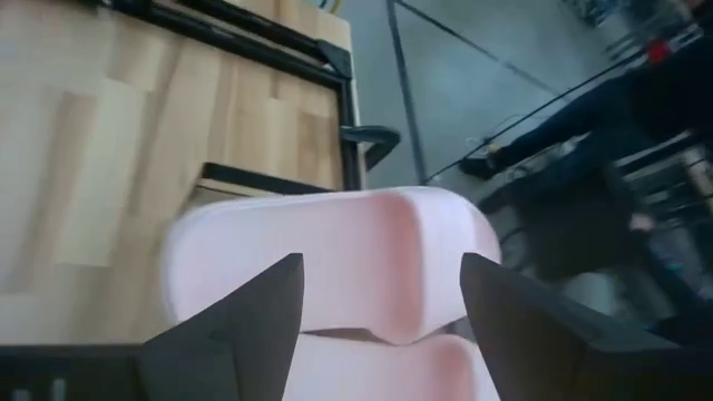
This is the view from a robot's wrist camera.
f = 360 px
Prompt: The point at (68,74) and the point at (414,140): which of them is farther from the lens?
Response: the point at (414,140)

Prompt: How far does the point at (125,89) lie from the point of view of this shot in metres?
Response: roughly 0.394 m

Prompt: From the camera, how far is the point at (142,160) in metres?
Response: roughly 0.371 m

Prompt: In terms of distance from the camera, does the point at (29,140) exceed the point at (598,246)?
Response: no

